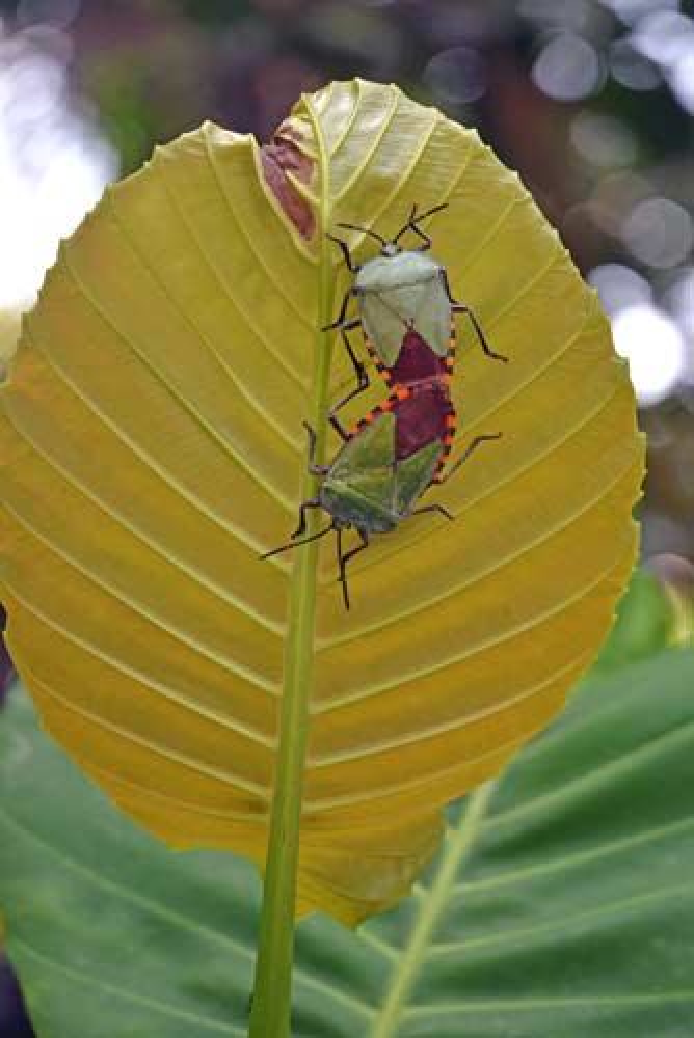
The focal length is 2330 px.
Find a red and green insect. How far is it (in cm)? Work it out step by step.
Location: (402, 314)
Endpoints: (402, 385), (412, 208)
Size in pixels = √((412 − 402)² + (385 − 208)²) = 177 px
True size ≈ 3.2 cm
Distance from the camera = focal length × true size ÷ size in pixels = 2330 × 3.2 ÷ 177 = 42.1 cm
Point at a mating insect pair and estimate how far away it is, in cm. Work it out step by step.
Location: (410, 405)
Endpoints: (348, 605), (431, 210)
Size in pixels = √((431 − 348)² + (605 − 210)²) = 404 px
True size ≈ 7.2 cm
Distance from the camera = focal length × true size ÷ size in pixels = 2330 × 7.2 ÷ 404 = 41.5 cm
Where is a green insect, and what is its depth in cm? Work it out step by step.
Location: (372, 486)
Endpoints: (262, 557), (499, 434)
Size in pixels = √((499 − 262)² + (557 − 434)²) = 267 px
True size ≈ 4.8 cm
Distance from the camera = focal length × true size ÷ size in pixels = 2330 × 4.8 ÷ 267 = 41.9 cm
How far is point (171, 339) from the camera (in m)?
0.41
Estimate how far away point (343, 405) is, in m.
0.42
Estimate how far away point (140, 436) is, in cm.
41.7
